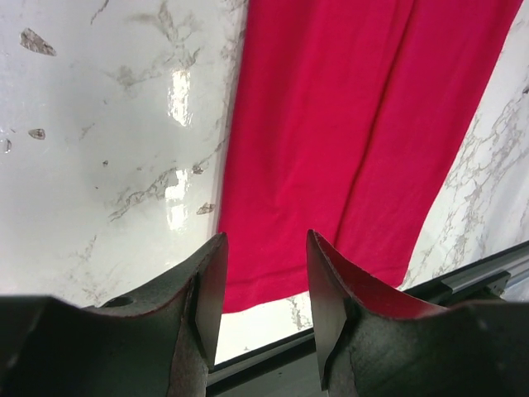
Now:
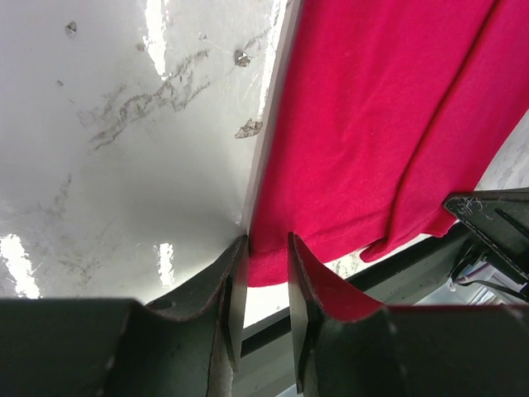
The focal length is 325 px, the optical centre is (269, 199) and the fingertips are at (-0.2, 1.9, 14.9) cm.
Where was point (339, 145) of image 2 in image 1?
[273, 209]
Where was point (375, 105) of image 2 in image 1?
[297, 180]
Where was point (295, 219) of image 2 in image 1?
[245, 261]
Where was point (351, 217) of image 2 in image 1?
[296, 263]
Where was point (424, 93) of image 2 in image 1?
[338, 172]
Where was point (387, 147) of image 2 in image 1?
[316, 210]
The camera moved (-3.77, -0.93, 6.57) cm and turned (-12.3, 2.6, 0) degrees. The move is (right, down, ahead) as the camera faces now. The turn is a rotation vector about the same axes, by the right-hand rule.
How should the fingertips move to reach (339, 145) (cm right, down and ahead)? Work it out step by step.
In image 1: (273, 209)
Lens distortion: small
With the camera's turn undone = (273, 209) rotated by (12.3, -2.6, 0) degrees = (258, 139)
Disparity in x = 258 - 339 = -81 px
Pixels from centre = 258 - 269 = -11 px
Depth = (focal length × move right - pixels from centre × move ahead) / disparity = (325 × (-3.77) - (-11) × 6.57) / (-81) = (-1225.25 - (-72.27)) / (-81) = -1152.98 / (-81) = 14.2 cm
Right of the camera = (x - centre x) × depth / focal length = (339 - 269) × 14.2 / 325 = 3.1 cm
Down from the camera = (y - centre y) × depth / focal length = (145 - 199) × 14.2 / 325 = -2.4 cm
From the fingertips = (right, down, depth) - fingertips = (3.1, -2.4, 14.2) - (-0.2, 1.9, 14.9) = (3.3, -4.3, -0.7) cm
Between the fingers? no
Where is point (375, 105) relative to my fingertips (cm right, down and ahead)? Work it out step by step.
In image 1: (297, 180)
Lens distortion: small
With the camera's turn undone = (297, 180) rotated by (12.3, -2.6, 0) degrees = (283, 108)
Disparity in x = 283 - 375 = -92 px
Pixels from centre = 283 - 269 = 14 px
Depth = (focal length × move right - pixels from centre × move ahead) / disparity = (325 × (-3.77) - 14 × 6.57) / (-92) = (-1225.25 - 91.98) / (-92) = -1317.23 / (-92) = 14.3 cm
Right of the camera = (x - centre x) × depth / focal length = (375 - 269) × 14.3 / 325 = 4.7 cm
Down from the camera = (y - centre y) × depth / focal length = (105 - 199) × 14.3 / 325 = -4.1 cm
From the fingertips = (right, down, depth) - fingertips = (4.7, -4.1, 14.3) - (-0.2, 1.9, 14.9) = (4.9, -6.0, -0.6) cm
Between the fingers? no
